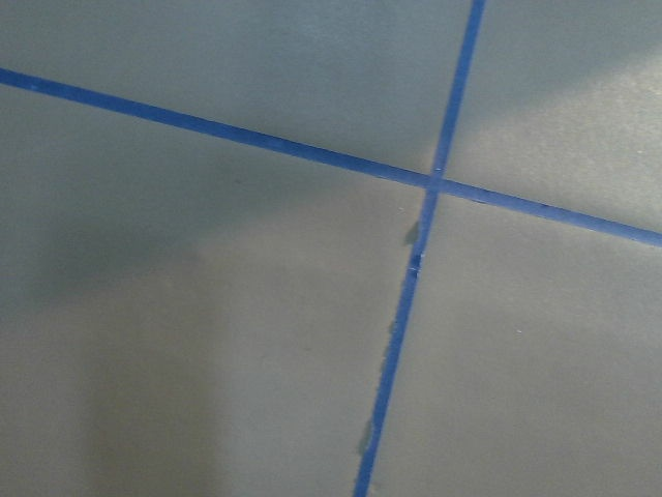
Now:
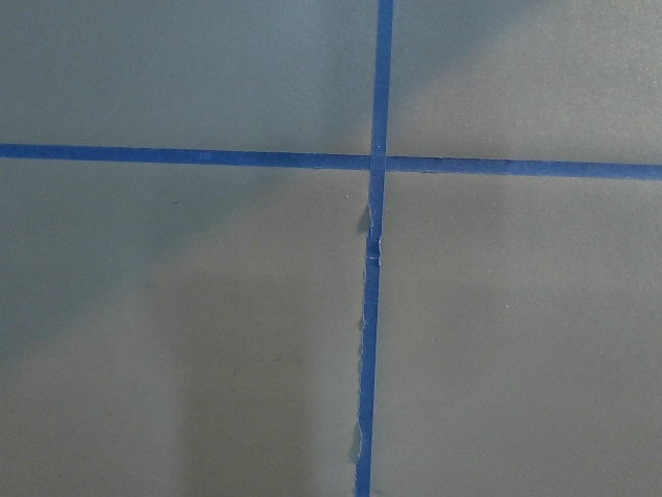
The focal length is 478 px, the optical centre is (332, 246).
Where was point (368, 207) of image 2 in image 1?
[418, 222]
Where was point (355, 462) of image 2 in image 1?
[361, 454]
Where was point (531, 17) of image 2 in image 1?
[584, 84]
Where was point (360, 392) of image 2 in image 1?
[379, 390]
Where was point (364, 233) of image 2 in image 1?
[410, 245]
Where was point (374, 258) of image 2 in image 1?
[415, 269]
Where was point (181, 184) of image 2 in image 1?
[246, 165]
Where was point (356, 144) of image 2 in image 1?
[418, 162]
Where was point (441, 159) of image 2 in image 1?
[488, 192]
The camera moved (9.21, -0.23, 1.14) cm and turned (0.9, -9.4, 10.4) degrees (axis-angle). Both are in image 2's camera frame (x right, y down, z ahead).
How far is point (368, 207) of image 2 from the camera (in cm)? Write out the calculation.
In image 1: (418, 222)
Lens distortion: small
Corrected for the turn = (418, 222) rotated by (-0.9, 9.4, -10.4) degrees = (496, 206)
Shift in x = 496 − 368 = 128 px
Pixels from centre = 496 − 332 = 164 px
Depth = (focal length × move right − pixels from centre × move ahead) ÷ shift = (478 × 9.21 − 164 × 1.14) ÷ 128 = (4402.38 − 186.96) ÷ 128 = 4215.42 ÷ 128 = 32.9 cm
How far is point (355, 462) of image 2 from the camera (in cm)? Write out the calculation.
In image 1: (361, 454)
Lens distortion: small
Corrected for the turn = (361, 454) rotated by (-0.9, 9.4, -10.4) degrees = (481, 453)
Shift in x = 481 − 355 = 126 px
Pixels from centre = 481 − 332 = 149 px
Depth = (focal length × move right − pixels from centre × move ahead) ÷ shift = (478 × 9.21 − 149 × 1.14) ÷ 126 = (4402.38 − 169.86) ÷ 126 = 4232.52 ÷ 126 = 33.6 cm
